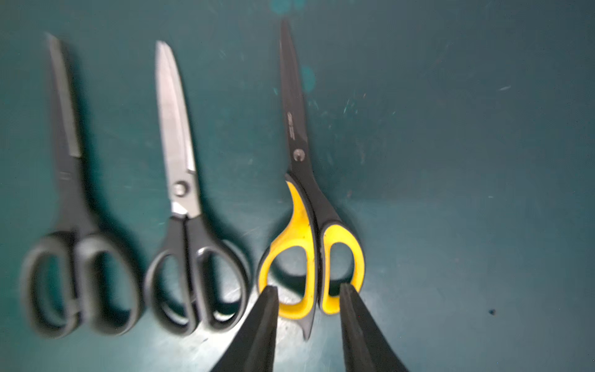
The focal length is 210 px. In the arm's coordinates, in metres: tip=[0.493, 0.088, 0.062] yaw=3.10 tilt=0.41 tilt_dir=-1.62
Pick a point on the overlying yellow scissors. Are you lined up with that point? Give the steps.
Overlying yellow scissors: at (315, 229)
Going straight down, the gripper lands at: (299, 260)
Error right in the image ≈ 0.009 m
Error up in the image ≈ 0.022 m
Image right, in the arm's axes = (cos(yaw), sin(yaw)) = (cos(3.10), sin(3.10)) = (-0.999, 0.042)
Image up, in the arm's axes = (-sin(yaw), cos(yaw)) = (-0.042, -0.999)
Move = error right × image right + error up × image up = 0.009 × (-0.999, 0.042) + 0.022 × (-0.042, -0.999) = (-0.010, -0.022) m
New position = tip + move = (0.493, 0.088) + (-0.010, -0.022) = (0.483, 0.066) m
Distance to move = √((-0.010)² + (-0.022)²) = 0.024 m
Lined up (within 0.02 m)? 0.024 ≥ 0.02, so no
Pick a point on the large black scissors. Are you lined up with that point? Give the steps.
Large black scissors: at (77, 243)
Going straight down, the gripper lands at: (299, 260)
Error right in the image ≈ -0.142 m
Error up in the image ≈ 0.013 m
Image right, in the arm's axes = (cos(yaw), sin(yaw)) = (cos(3.10), sin(3.10)) = (-0.999, 0.042)
Image up, in the arm's axes = (-sin(yaw), cos(yaw)) = (-0.042, -0.999)
Move = error right × image right + error up × image up = -0.142 × (-0.999, 0.042) + 0.013 × (-0.042, -0.999) = (0.141, -0.019) m
New position = tip + move = (0.493, 0.088) + (0.141, -0.019) = (0.634, 0.069) m
Distance to move = √(0.141² + (-0.019)²) = 0.142 m
Lined up (within 0.02 m)? 0.142 ≥ 0.02, so no
